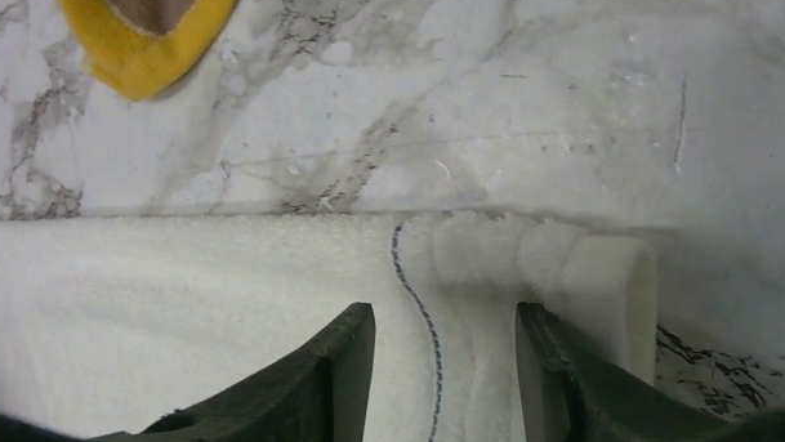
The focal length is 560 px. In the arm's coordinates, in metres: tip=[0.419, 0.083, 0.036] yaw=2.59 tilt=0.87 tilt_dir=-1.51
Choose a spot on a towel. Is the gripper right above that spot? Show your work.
Towel: at (97, 320)
Going straight down, the gripper lands at: (480, 296)
Error right in the picture ≈ -0.247 m
Error up in the picture ≈ -0.053 m
Picture right, in the arm's axes = (cos(yaw), sin(yaw)) = (cos(2.59), sin(2.59)) = (-0.852, 0.524)
Picture up, in the arm's axes = (-sin(yaw), cos(yaw)) = (-0.524, -0.852)
Move = error right * picture right + error up * picture up = -0.247 * (-0.852, 0.524) + (-0.053) * (-0.524, -0.852) = (0.238, -0.084) m
New position = tip + move = (0.419, 0.083) + (0.238, -0.084) = (0.657, -0.001) m
Length of the move = sqrt(0.238^2 + (-0.084)^2) = 0.252 m
Lined up (within 0.02 m)? 0.252 >= 0.02, so no
